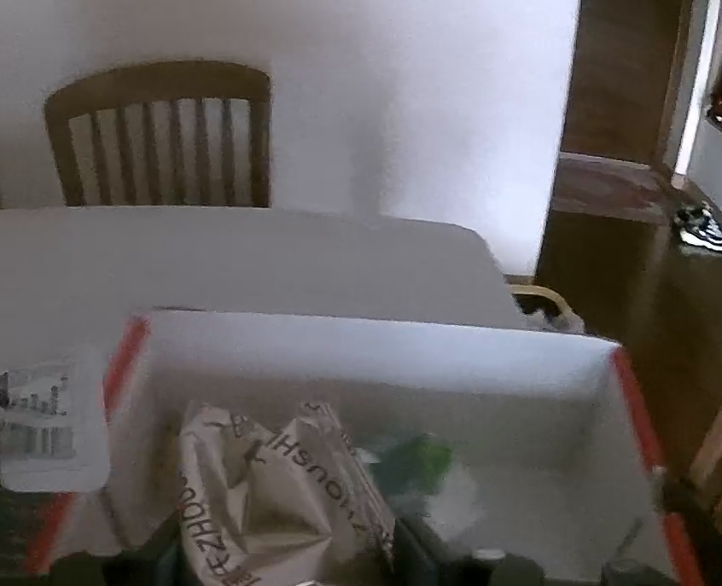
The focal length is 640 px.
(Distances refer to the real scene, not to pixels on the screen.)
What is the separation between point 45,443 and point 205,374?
7.86 inches

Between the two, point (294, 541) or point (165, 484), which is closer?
point (294, 541)

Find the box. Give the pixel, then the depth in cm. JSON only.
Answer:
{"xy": [374, 349], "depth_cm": 35.6}

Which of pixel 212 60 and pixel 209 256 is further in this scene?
pixel 212 60

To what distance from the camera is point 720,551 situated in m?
0.695

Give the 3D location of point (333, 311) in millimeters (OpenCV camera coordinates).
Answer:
(-24, 16, 545)

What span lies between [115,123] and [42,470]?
119.2cm

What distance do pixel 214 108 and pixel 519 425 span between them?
1053 millimetres

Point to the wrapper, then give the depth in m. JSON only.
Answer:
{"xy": [39, 425], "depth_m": 0.171}

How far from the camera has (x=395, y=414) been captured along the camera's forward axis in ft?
1.248

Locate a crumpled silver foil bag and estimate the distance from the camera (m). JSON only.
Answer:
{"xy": [280, 502], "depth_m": 0.123}

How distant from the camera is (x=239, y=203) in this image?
1.333 m

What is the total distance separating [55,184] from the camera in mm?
1345

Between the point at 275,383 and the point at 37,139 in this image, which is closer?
the point at 275,383

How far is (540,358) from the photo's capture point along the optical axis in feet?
1.159

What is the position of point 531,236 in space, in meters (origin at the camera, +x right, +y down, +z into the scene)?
(0.398, -0.137, 1.448)

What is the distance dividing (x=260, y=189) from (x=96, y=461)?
3.839ft

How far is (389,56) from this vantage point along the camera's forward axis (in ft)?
4.016

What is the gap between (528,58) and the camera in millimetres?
1218

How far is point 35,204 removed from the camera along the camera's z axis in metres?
1.371
